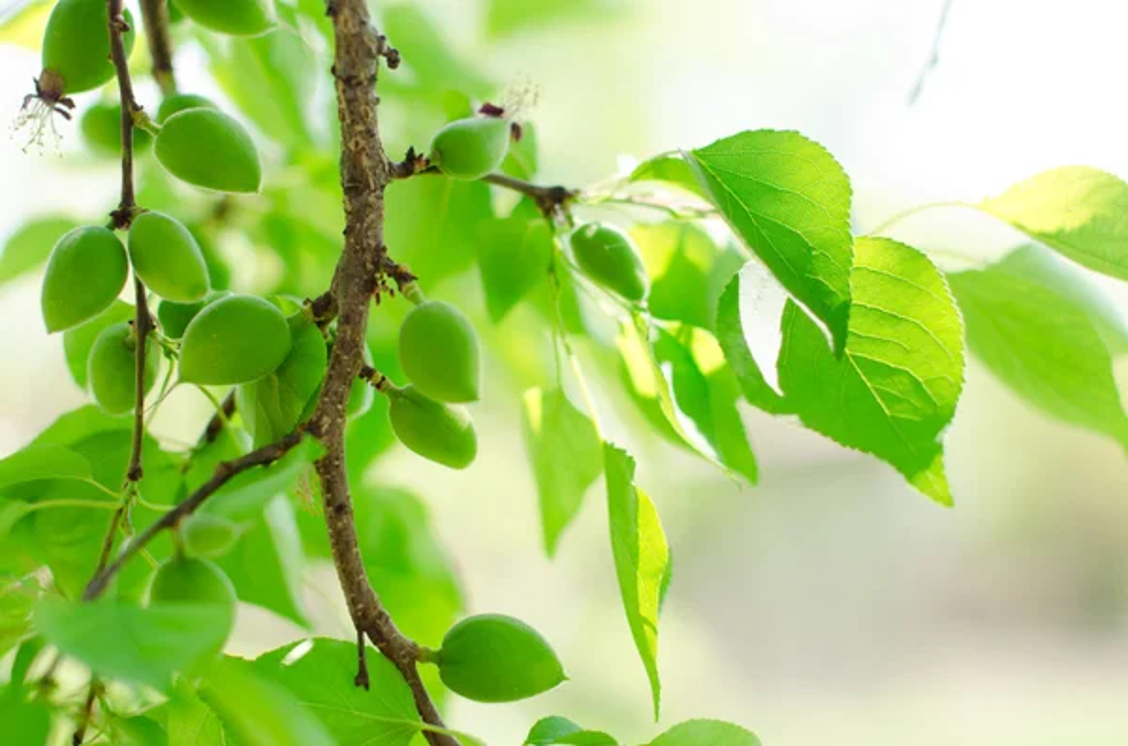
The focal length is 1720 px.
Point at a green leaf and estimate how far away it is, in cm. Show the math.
Pixel: (636, 559)
Edge pixels: (621, 450), (657, 718)
Size in pixels = sqrt((657 - 621)^2 + (718 - 450)^2) = 270 px
Physical size: about 6.2 cm
Distance = focal length * physical size / size in pixels = 1720 * 6.2 / 270 = 39.5 cm
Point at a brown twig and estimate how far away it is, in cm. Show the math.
Pixel: (192, 506)
Edge pixels: (83, 594), (299, 433)
Size in pixels = sqrt((299 - 83)^2 + (594 - 433)^2) = 269 px
Physical size: about 5.4 cm
Distance = focal length * physical size / size in pixels = 1720 * 5.4 / 269 = 34.5 cm
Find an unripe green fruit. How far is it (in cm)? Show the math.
Pixel: (497, 660)
Edge pixels: (438, 652), (563, 669)
Size in pixels = sqrt((563 - 438)^2 + (669 - 652)^2) = 126 px
Physical size: about 2.7 cm
Distance = focal length * physical size / size in pixels = 1720 * 2.7 / 126 = 36.9 cm
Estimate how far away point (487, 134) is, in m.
0.41
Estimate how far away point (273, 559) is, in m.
0.45
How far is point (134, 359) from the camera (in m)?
0.39
